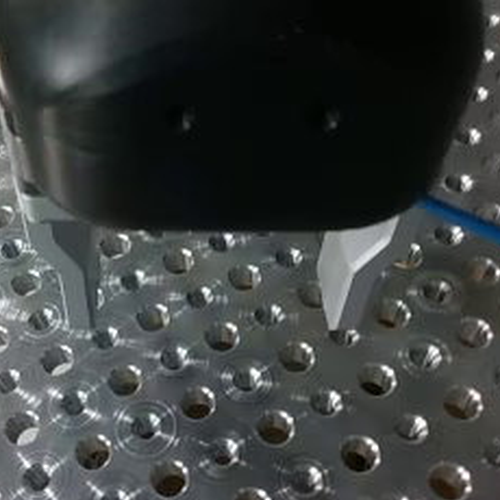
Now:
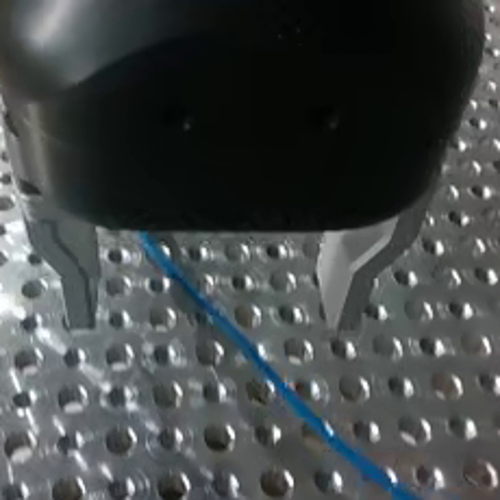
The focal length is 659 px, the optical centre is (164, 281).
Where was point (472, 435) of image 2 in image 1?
[478, 141]
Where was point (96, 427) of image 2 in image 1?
[151, 260]
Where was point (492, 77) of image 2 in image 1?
out of view
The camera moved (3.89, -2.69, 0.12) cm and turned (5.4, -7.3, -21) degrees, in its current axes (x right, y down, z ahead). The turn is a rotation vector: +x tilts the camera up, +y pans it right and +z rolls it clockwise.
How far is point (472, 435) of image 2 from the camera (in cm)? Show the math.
Match in image 1: (478, 141)
Lens distortion: small
Corrected for the turn = (478, 141) rotated by (-5.4, 7.3, 21) degrees = (605, 341)
Shift in x = 605 - 472 = 133 px
Pixels from centre = 605 - 164 = 441 px
Depth = (focal length × move right - pixels from centre × move ahead) / shift = (659 × 3.89 - 441 × 0.12) / 133 = (2563.51 - 52.92) / 133 = 2510.59 / 133 = 18.9 cm
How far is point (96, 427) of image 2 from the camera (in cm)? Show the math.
Match in image 1: (151, 260)
Lens distortion: small
Corrected for the turn = (151, 260) rotated by (-5.4, 7.3, 21) degrees = (231, 333)
Shift in x = 231 - 96 = 135 px
Pixels from centre = 231 - 164 = 67 px
Depth = (focal length × move right - pixels from centre × move ahead) / shift = (659 × 3.89 - 67 × 0.12) / 135 = (2563.51 - 8.04) / 135 = 2555.47 / 135 = 18.9 cm
